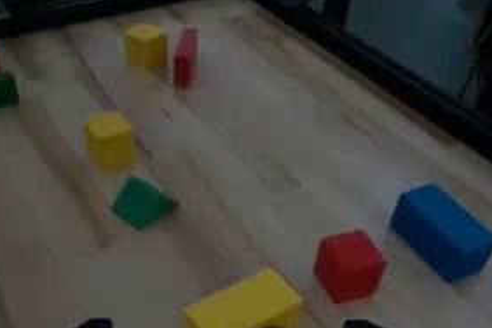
Tell me how long the blue block at (445, 234) is, end to end. Roughly is fine. Spell it out.
sixty-seven millimetres
Would you mind estimating how wide the red block at (349, 257) is? Roughly is fine. Spell it out.
forty-two millimetres
the green block at (143, 205) how wide
Roughly is fine. Spell it out.
thirty-four millimetres
Does the blue block at (445, 234) measure less than 80 millimetres from side to side?
yes
The green block at (143, 205) — depth? Roughly is fine. Spell it out.
three hundred ninety-seven millimetres
